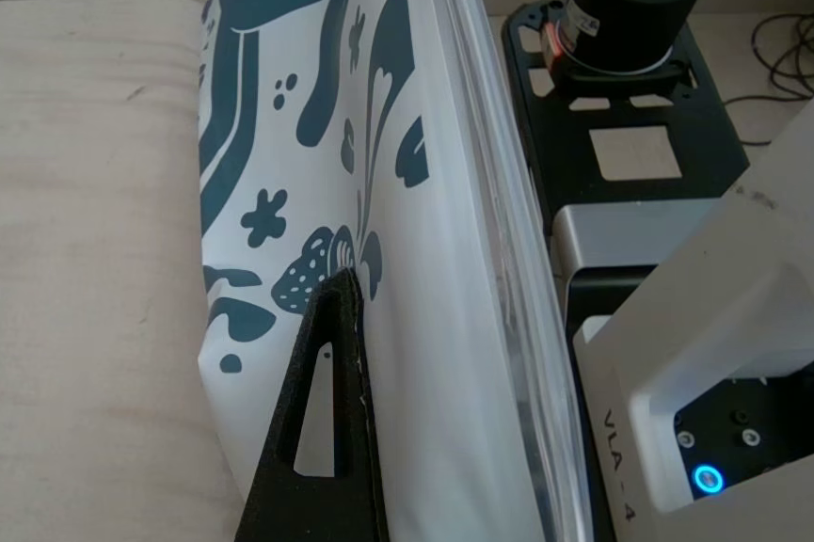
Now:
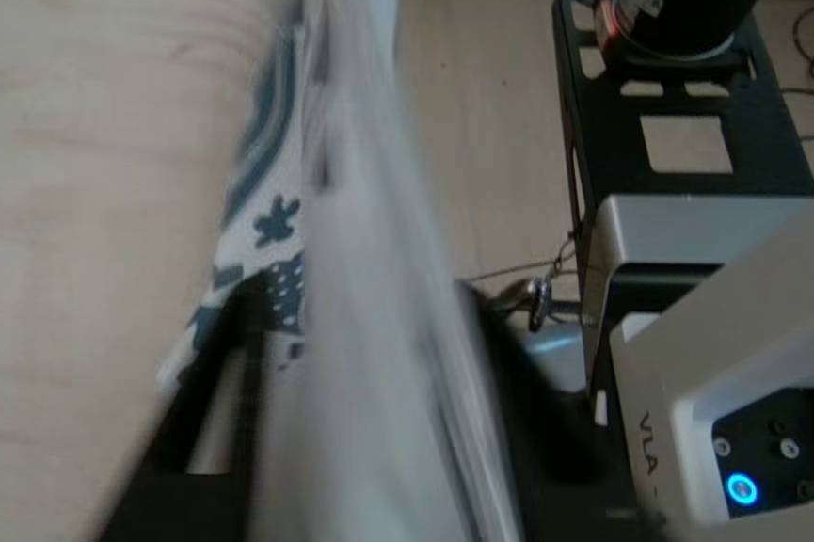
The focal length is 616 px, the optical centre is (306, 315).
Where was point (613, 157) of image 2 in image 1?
[566, 170]
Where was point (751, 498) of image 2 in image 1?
[717, 487]
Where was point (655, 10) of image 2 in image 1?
[593, 31]
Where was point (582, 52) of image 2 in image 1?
[531, 73]
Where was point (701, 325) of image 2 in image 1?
[647, 320]
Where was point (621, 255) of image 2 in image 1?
[578, 261]
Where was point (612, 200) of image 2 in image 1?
[566, 211]
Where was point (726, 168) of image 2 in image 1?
[675, 173]
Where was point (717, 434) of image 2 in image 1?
[680, 426]
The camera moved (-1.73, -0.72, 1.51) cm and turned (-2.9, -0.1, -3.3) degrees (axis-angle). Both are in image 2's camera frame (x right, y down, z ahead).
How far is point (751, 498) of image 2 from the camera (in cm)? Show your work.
In image 1: (717, 487)
Lens distortion: small
Without the rotation = (717, 487) rotated by (2.9, 0.1, 3.3) degrees = (703, 477)
Disparity in x = 703 - 751 = -48 px
Pixels from centre = 703 - 306 = 397 px
Depth = (focal length * move right - pixels from centre * move ahead) / disparity = (616 * (-1.73) - 397 * 1.51) / (-48) = (-1065.68 - 599.47) / (-48) = -1665.15 / (-48) = 34.7 cm
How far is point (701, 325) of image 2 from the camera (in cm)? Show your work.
In image 1: (647, 320)
Lens distortion: small
Without the rotation = (647, 320) rotated by (2.9, 0.1, 3.3) degrees = (648, 308)
Disparity in x = 648 - 701 = -53 px
Pixels from centre = 648 - 306 = 342 px
Depth = (focal length * move right - pixels from centre * move ahead) / disparity = (616 * (-1.73) - 342 * 1.51) / (-53) = (-1065.68 - 516.42) / (-53) = -1582.1 / (-53) = 29.9 cm
